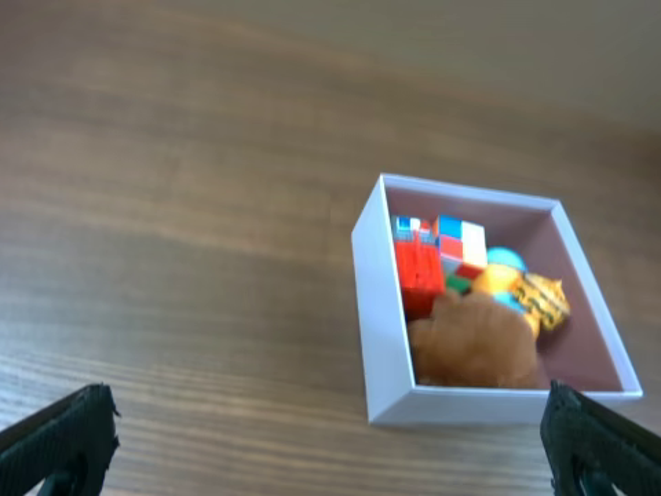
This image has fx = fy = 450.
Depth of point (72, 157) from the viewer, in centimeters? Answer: 43.3
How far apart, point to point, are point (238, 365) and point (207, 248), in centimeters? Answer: 11.6
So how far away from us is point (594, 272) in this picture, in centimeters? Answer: 52.6
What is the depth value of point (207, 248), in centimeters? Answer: 41.4
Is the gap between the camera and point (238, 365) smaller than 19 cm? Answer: nope
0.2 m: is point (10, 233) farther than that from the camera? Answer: yep
